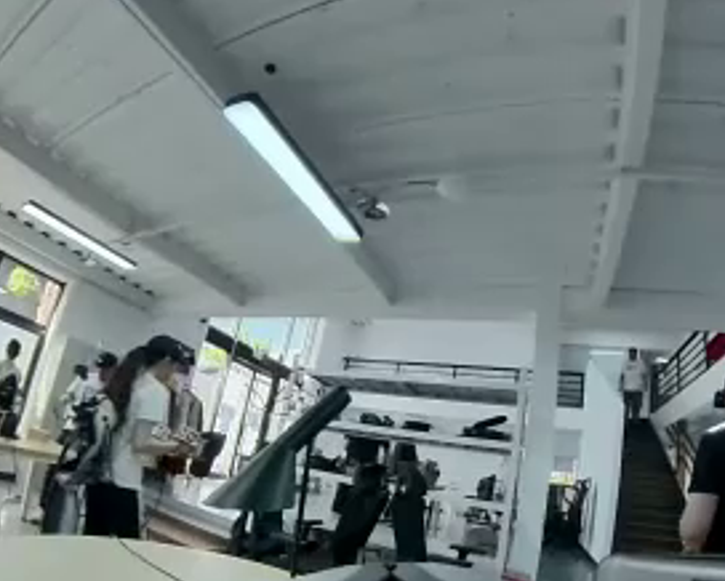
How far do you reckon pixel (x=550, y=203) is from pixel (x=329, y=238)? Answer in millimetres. That's roughly 1459mm.
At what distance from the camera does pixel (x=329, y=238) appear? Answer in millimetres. Its depth is about 2827mm.
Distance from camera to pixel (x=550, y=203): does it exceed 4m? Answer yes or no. No
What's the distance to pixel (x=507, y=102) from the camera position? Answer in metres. Depth: 1.58m.
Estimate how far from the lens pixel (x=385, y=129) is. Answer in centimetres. It's 185cm away.
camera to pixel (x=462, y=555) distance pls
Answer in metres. 1.82m or so.
